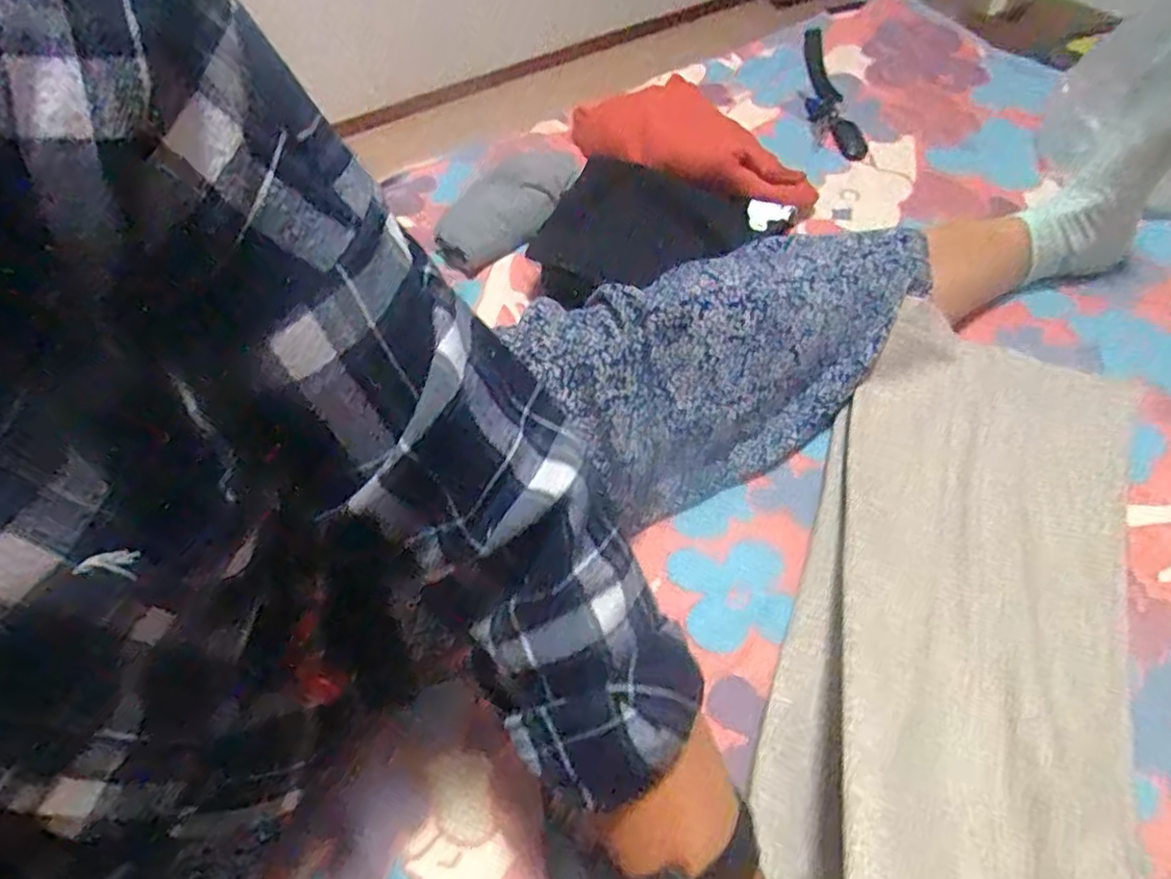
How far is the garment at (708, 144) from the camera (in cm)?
73.0
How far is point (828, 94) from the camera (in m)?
0.800
